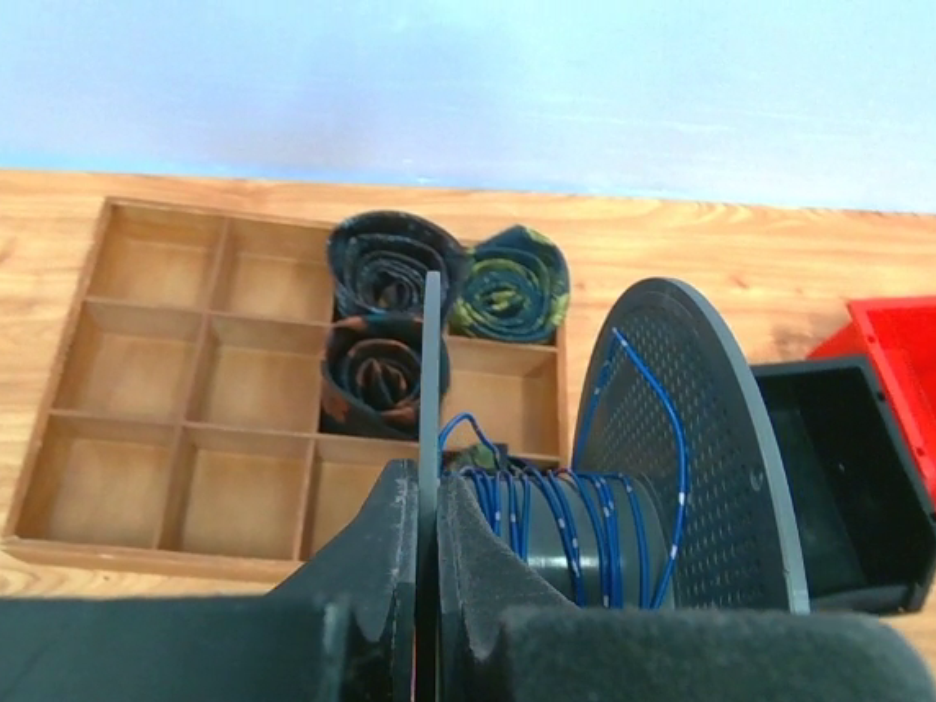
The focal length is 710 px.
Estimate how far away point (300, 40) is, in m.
0.49
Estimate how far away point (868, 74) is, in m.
0.54
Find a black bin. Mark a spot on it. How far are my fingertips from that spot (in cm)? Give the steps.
Where the fingertips would meet: at (429, 488), depth ≈ 14.9 cm
Black bin: at (876, 539), depth ≈ 50.9 cm
Forward = object depth - fingertip depth = 50.9 - 14.9 = 36.0 cm
Right of the fingertips ≈ 32.3 cm
Down from the fingertips ≈ 8.3 cm
Distance = √(forward² + right² + down²) = √(36.0² + 32.3² + 8.3²) = 49.1 cm
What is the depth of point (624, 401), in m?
0.20
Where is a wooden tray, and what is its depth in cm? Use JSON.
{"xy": [187, 478], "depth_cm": 48.0}
